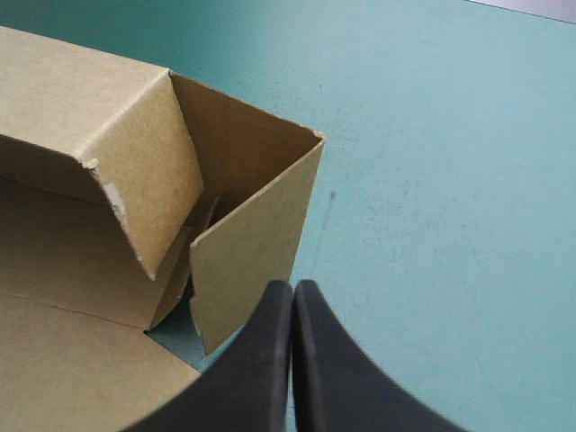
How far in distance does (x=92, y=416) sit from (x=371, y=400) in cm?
31.7

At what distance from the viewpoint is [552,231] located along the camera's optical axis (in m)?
0.45

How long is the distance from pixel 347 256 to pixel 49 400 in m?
0.26

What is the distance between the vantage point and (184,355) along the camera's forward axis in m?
0.35

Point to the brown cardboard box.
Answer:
(91, 118)

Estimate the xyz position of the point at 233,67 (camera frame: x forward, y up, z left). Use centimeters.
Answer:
(51.8, 14.8, 6.2)

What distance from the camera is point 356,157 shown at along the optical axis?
0.47 metres

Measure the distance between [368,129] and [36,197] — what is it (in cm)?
33.5

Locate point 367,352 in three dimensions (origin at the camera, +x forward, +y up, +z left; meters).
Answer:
(0.373, -0.131, -0.067)

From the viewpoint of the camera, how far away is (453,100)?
0.53 m

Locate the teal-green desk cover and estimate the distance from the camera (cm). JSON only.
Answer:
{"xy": [433, 179], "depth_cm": 46.6}

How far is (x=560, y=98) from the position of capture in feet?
1.78

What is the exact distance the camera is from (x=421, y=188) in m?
0.46

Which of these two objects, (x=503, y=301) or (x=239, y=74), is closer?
(x=503, y=301)

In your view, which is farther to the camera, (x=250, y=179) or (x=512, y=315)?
(x=512, y=315)

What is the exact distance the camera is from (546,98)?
0.54m

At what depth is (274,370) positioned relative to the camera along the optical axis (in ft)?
0.25

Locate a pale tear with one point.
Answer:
(112, 194)

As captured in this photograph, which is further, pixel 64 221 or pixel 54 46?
pixel 64 221

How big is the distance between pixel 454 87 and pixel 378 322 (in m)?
0.31
